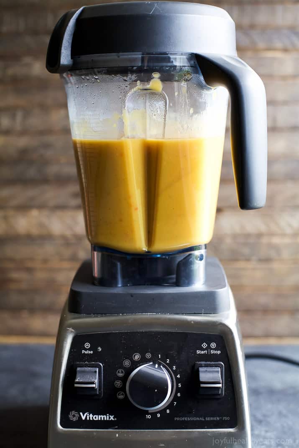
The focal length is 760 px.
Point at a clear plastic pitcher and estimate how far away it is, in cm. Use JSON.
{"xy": [146, 151], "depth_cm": 76.4}
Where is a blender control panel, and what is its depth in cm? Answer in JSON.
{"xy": [147, 382], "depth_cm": 74.9}
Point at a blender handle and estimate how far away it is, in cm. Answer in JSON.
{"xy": [243, 123], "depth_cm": 71.0}
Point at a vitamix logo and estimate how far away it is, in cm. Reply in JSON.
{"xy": [89, 416], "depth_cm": 76.1}
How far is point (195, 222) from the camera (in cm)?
79.2
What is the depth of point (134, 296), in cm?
77.5
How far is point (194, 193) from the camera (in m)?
0.781
